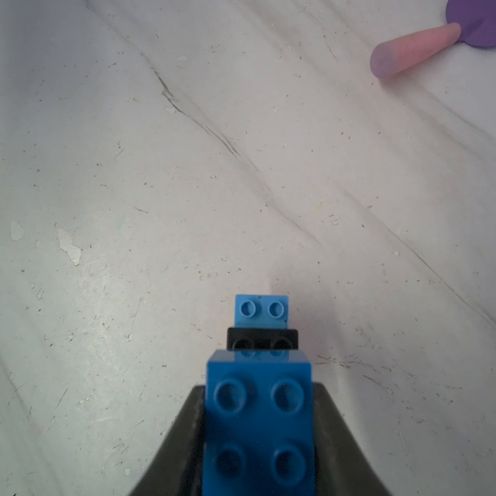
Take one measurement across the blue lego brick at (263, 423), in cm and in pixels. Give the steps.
Real size ≈ 3.0 cm
Edges: (205, 423), (312, 423)
Size in pixels = 312 - 205 = 107 px
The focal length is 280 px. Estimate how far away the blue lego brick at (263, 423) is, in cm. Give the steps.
Distance = focal length * real size / size in pixels = 280 * 3.0 / 107 = 7.9 cm
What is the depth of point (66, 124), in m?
0.257
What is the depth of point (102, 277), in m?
0.225
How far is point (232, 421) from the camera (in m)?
0.078
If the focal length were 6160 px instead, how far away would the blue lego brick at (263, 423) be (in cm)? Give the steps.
Distance = focal length * real size / size in pixels = 6160 * 3.0 / 107 = 172.7 cm
